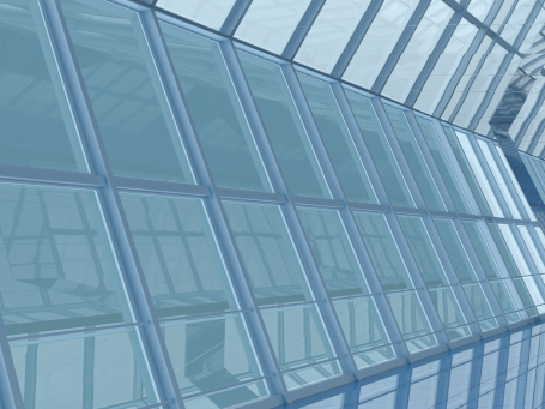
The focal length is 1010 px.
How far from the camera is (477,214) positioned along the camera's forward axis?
73.4 feet

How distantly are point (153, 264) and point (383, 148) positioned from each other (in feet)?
31.8

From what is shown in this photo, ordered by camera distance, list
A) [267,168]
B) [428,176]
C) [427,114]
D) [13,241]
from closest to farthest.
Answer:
[267,168] → [427,114] → [428,176] → [13,241]

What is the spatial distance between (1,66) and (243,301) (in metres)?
38.6

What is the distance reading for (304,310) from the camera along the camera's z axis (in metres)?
33.6

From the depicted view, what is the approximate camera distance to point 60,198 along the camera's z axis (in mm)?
43623

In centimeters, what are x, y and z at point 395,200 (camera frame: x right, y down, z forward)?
(414, -18, 3475)

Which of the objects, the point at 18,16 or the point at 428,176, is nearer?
the point at 428,176

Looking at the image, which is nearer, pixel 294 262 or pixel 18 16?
pixel 294 262

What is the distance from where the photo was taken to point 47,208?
44010mm

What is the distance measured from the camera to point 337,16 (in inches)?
459

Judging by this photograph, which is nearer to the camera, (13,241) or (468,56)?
(468,56)

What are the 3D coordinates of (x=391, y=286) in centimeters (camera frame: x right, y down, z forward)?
(368, 238, 3268)

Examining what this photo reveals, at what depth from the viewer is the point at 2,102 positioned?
153 feet

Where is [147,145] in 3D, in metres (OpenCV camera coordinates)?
(-4.91, -2.38, 40.83)

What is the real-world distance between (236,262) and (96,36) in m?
34.9

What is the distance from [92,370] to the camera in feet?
136

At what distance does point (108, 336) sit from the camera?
134 feet

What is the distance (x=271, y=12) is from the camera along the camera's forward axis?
1174 cm

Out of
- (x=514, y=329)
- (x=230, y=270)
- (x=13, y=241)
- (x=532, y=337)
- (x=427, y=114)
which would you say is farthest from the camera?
(x=13, y=241)

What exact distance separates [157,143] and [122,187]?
30.8 metres

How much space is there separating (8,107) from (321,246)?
1932 cm

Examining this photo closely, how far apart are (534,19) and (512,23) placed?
1.15 feet
